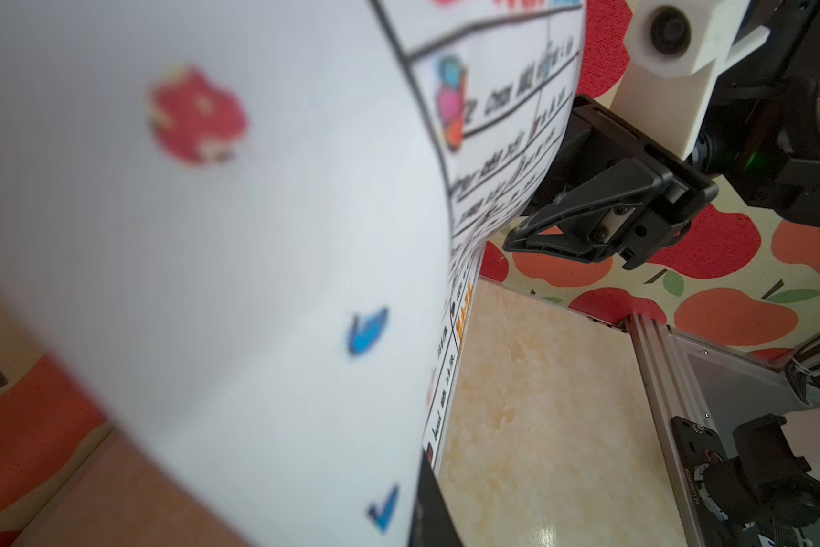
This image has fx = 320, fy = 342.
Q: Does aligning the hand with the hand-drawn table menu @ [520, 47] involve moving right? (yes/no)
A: Yes
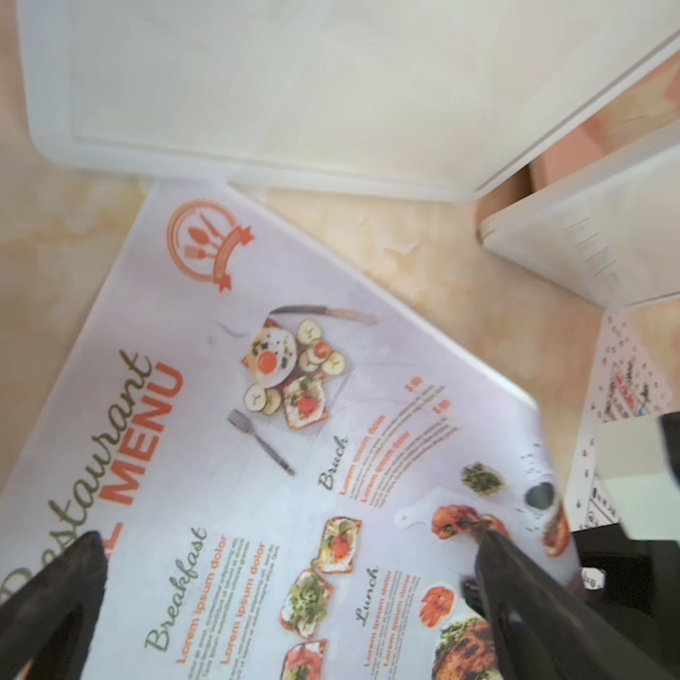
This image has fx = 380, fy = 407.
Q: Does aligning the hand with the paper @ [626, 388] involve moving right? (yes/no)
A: Yes
